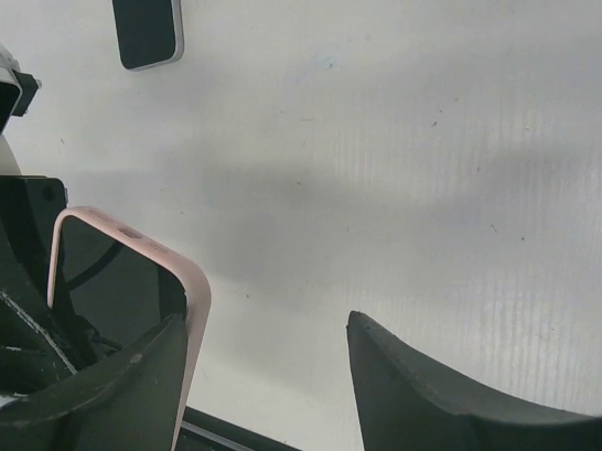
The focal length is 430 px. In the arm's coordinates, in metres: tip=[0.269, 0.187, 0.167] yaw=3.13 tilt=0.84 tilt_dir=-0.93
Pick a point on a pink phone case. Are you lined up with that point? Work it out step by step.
Pink phone case: pixel (195, 283)
Spot straight below the gripper: (408, 246)
Error right in the image ≈ -0.022 m
Error up in the image ≈ 0.013 m, after correcting for the viewing angle (in raw pixels, the point is below the landing spot)
Image right, in the arm's axes = (cos(yaw), sin(yaw)) = (cos(3.13), sin(3.13)) = (-1.000, 0.012)
Image up, in the arm's axes = (-sin(yaw), cos(yaw)) = (-0.012, -1.000)
Move = error right * image right + error up * image up = -0.022 * (-1.000, 0.012) + 0.013 * (-0.012, -1.000) = (0.022, -0.013) m
Target = tip + move = (0.269, 0.187) + (0.022, -0.013) = (0.291, 0.174) m
Distance to move = sqrt(0.022^2 + (-0.013)^2) = 0.026 m
Lined up (within 0.02 m)? 0.026 >= 0.02, so no
